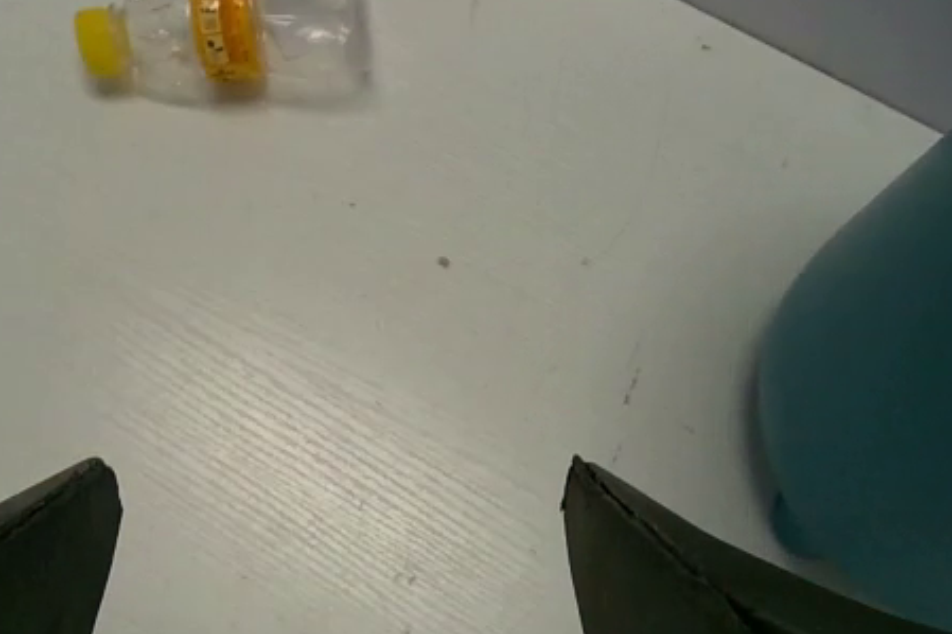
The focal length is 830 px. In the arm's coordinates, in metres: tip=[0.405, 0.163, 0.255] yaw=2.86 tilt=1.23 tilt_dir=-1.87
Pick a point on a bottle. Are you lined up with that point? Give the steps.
Bottle: pixel (274, 26)
Where the gripper would land, going straight down: (327, 600)
Error right in the image ≈ -0.036 m
Error up in the image ≈ 0.273 m
Image right, in the arm's axes = (cos(yaw), sin(yaw)) = (cos(2.86), sin(2.86)) = (-0.961, 0.278)
Image up, in the arm's axes = (-sin(yaw), cos(yaw)) = (-0.278, -0.961)
Move = error right × image right + error up × image up = -0.036 × (-0.961, 0.278) + 0.273 × (-0.278, -0.961) = (-0.041, -0.272) m
Target = tip + move = (0.405, 0.163) + (-0.041, -0.272) = (0.364, -0.109) m
Distance to move = √((-0.041)² + (-0.272)²) = 0.275 m
Lined up (within 0.02 m)? 0.275 ≥ 0.02, so no
